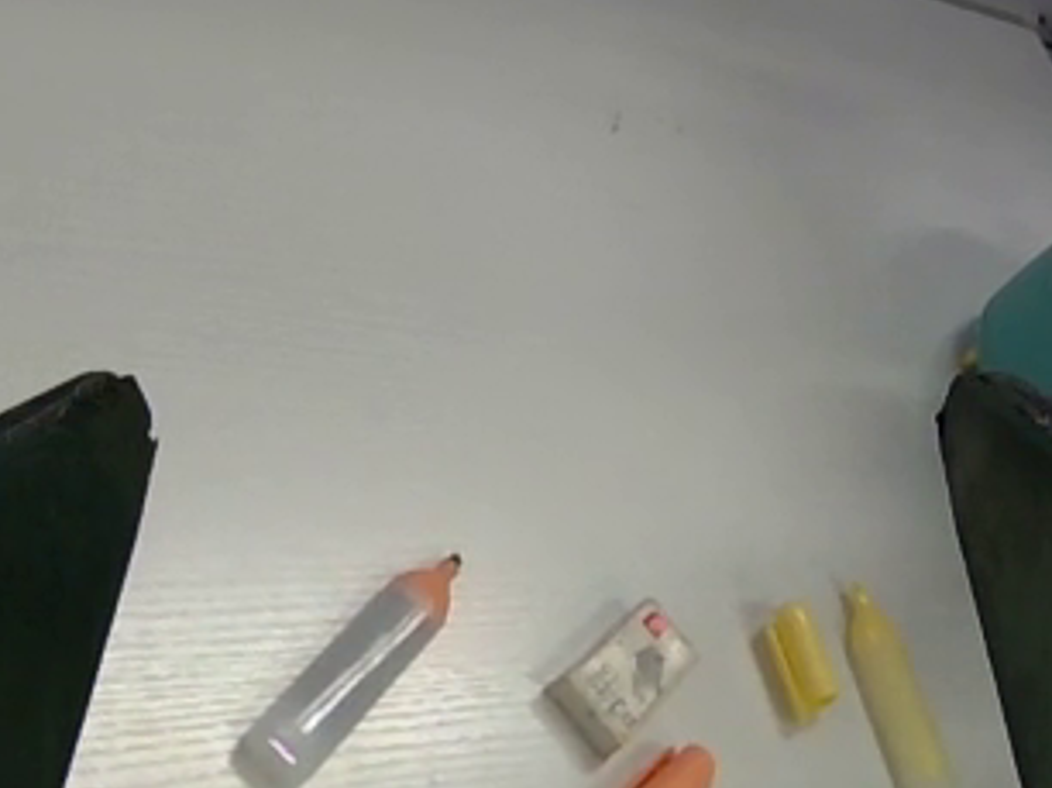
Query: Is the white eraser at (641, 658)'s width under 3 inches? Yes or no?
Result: Yes
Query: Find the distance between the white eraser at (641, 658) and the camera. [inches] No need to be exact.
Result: 19
